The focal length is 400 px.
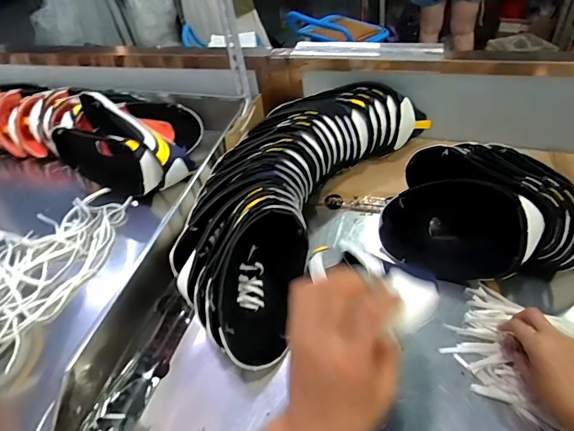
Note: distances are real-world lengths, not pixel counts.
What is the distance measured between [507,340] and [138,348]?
501mm

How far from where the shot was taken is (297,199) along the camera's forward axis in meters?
0.65

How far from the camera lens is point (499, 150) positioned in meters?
0.58

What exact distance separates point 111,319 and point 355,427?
451 millimetres

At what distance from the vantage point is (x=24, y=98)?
956mm

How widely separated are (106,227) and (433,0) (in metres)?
2.07

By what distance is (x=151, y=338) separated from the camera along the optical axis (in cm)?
60.2

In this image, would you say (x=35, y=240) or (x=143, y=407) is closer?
(x=143, y=407)

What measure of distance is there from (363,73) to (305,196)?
0.33 meters

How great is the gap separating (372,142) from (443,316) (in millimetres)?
357

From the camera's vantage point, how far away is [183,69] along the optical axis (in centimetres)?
106.9

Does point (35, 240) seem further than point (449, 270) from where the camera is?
Yes

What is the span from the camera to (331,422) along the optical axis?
27.0 cm

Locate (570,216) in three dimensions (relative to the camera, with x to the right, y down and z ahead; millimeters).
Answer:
(384, 1, 509)

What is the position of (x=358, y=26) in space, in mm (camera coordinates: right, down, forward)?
(336, -881, 1799)

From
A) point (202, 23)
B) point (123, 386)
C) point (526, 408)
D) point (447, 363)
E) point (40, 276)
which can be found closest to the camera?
point (526, 408)

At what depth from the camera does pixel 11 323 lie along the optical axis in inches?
25.54

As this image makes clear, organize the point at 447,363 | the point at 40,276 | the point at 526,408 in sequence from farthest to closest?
1. the point at 40,276
2. the point at 447,363
3. the point at 526,408

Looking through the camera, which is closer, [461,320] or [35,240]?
[461,320]

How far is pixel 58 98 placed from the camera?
3.020 ft

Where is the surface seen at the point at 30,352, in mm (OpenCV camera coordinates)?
(-421, 225, 691)

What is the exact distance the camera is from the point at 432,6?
6.955 feet

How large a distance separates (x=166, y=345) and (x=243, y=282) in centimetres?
14.4
